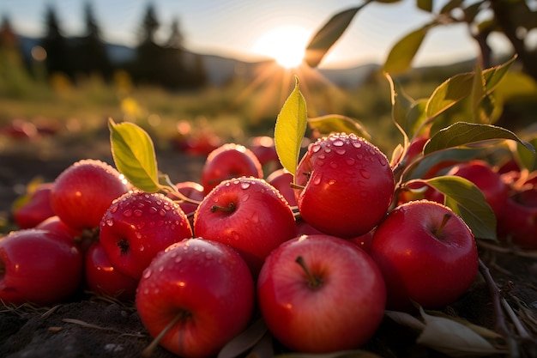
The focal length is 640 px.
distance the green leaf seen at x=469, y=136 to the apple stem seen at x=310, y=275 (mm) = 147
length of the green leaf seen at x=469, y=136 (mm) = 68
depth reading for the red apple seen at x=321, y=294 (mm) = 359
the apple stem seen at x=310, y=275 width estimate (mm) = 3
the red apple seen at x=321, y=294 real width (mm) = 73
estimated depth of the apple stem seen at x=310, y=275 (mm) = 359
